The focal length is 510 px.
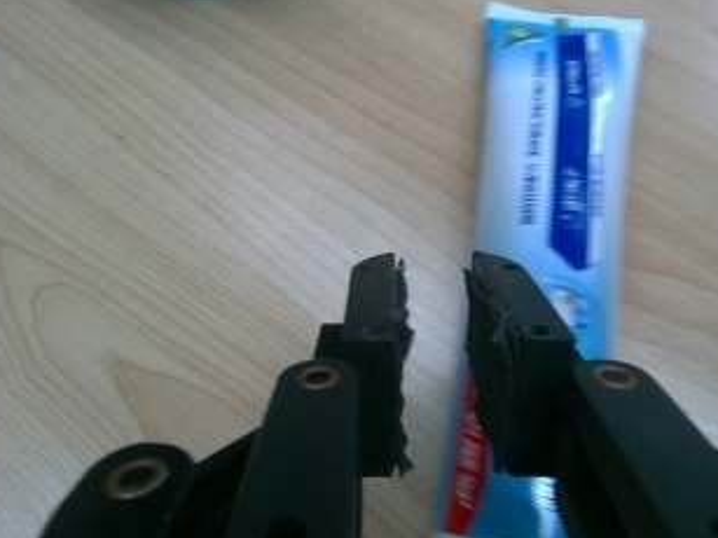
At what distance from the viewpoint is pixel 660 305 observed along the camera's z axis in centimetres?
14.7

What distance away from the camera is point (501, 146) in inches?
6.41

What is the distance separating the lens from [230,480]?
65 millimetres

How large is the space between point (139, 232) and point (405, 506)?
0.127 m

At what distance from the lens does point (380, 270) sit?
99 mm

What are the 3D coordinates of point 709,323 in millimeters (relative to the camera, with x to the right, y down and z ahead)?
(104, 16, 143)

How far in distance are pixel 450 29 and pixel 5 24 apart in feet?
0.663

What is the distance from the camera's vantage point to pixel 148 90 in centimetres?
21.2

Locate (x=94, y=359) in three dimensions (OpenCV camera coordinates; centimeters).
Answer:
(-8.3, 2.8, 16.5)

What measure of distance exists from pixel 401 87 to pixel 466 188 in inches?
2.05

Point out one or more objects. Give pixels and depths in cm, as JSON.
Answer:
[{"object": "toothpaste tube", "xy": [555, 160], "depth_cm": 15.4}]

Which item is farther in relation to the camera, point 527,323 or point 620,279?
point 620,279

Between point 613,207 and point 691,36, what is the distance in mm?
94

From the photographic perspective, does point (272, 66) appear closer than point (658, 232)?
No

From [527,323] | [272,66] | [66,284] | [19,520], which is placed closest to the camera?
[527,323]

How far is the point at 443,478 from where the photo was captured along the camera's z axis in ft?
0.446

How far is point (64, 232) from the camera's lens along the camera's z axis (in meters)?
0.187

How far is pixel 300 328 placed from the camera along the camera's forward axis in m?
0.160
